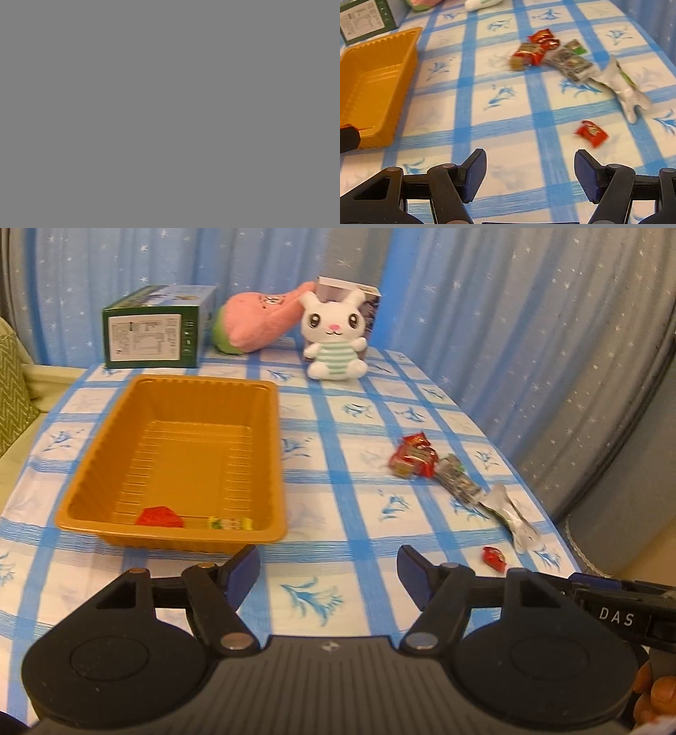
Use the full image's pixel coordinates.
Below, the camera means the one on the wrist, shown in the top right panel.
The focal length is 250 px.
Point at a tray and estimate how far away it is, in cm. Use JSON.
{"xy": [388, 39], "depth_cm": 45.7}
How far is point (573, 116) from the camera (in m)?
0.337
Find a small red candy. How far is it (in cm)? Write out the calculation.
Pixel: (592, 133)
Edge pixels: (580, 124), (603, 142)
Apparent size = √((603 - 580)² + (142 - 124)²) = 29 px
Real size ≈ 3.7 cm
Distance from the camera = focal length · real size / apparent size = 250 · 3.7 / 29 = 31.9 cm
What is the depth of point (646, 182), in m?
0.082
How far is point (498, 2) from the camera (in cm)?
59.8
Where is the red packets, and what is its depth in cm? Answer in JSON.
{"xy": [531, 54], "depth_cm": 40.5}
